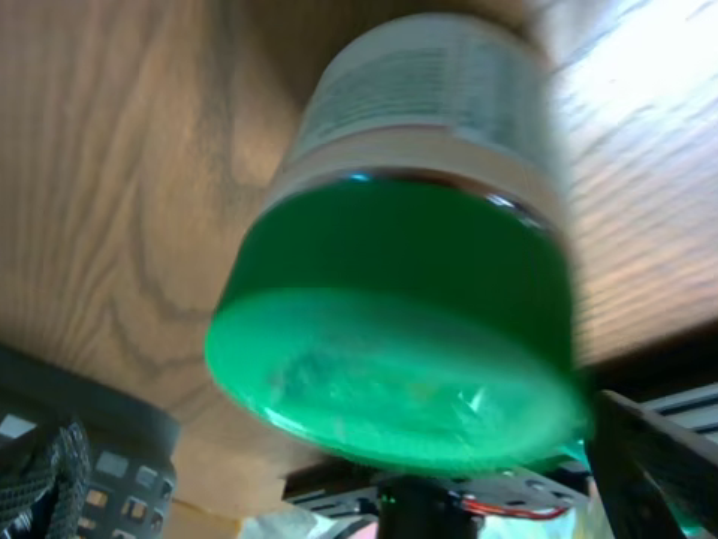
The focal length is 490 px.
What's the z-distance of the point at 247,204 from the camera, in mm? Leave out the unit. 179
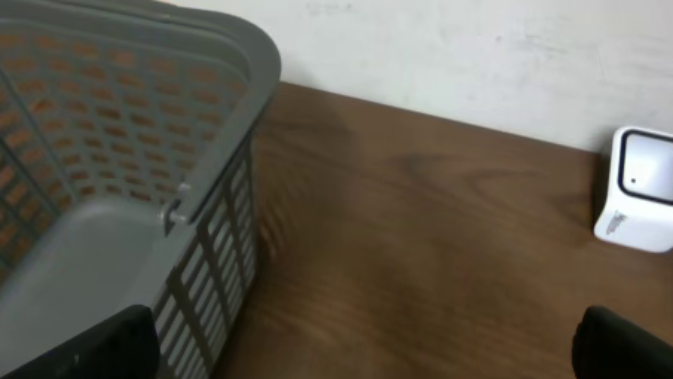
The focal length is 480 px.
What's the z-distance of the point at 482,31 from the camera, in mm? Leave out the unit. 559
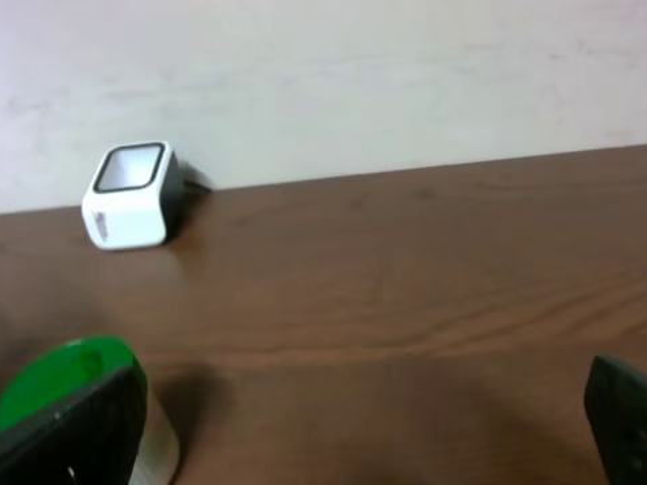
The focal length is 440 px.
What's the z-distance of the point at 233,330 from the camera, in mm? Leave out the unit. 369
